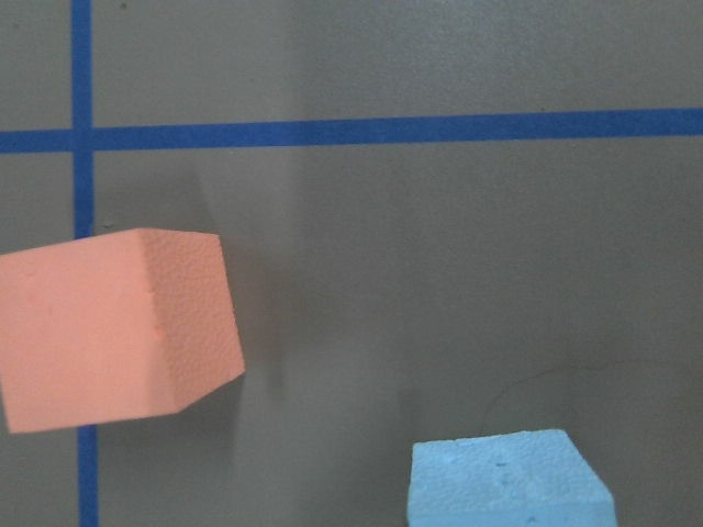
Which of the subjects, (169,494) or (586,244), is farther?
(169,494)

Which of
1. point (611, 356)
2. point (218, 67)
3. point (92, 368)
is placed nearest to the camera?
point (92, 368)

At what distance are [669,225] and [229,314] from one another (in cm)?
17.6

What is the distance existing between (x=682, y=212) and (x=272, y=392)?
17.6cm

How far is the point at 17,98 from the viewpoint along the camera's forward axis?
0.758ft

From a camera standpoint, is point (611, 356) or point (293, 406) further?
point (293, 406)

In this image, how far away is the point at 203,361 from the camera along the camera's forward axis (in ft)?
0.601

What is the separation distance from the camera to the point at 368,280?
0.209m

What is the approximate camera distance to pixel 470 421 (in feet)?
0.670

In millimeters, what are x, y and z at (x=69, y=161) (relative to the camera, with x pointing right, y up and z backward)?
(-127, 45, -228)

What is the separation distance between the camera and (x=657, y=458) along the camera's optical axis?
0.635ft

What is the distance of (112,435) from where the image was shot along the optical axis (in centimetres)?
23.0

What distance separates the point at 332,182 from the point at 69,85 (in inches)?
5.06

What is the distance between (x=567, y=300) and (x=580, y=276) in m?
0.011

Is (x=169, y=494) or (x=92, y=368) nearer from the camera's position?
(x=92, y=368)

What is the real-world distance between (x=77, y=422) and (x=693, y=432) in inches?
8.69

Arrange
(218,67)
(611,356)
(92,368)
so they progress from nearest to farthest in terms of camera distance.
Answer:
1. (92,368)
2. (611,356)
3. (218,67)

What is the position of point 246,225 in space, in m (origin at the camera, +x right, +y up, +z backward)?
(-0.045, 0.015, -0.216)

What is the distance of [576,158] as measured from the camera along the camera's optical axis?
194 mm

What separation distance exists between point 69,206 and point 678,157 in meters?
0.253

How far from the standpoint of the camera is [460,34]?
199mm

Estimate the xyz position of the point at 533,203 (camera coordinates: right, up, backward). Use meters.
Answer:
(0.071, 0.023, -0.197)

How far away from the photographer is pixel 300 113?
21.1 cm
